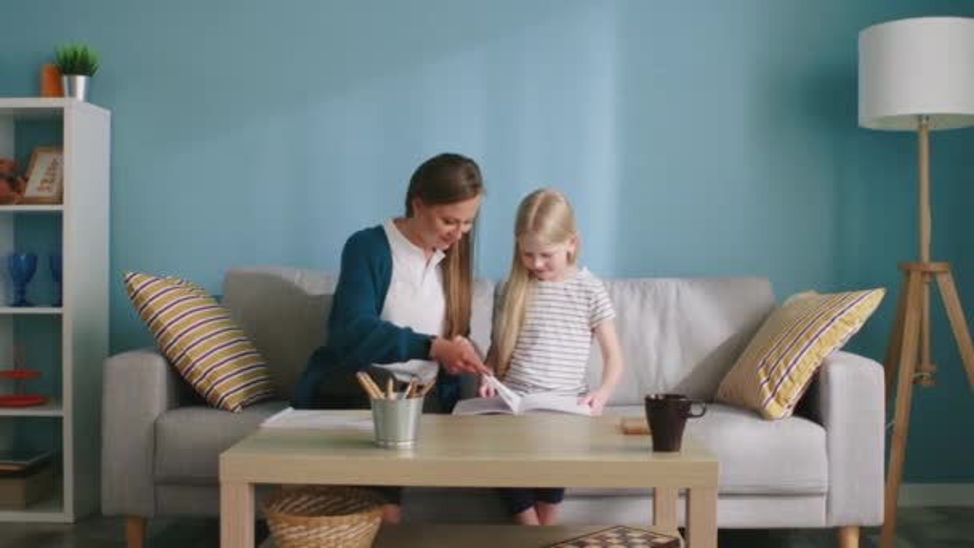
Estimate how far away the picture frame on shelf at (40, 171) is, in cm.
333.4
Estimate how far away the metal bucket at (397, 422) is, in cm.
179.6
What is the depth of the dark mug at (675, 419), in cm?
177.2
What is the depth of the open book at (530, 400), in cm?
229.7
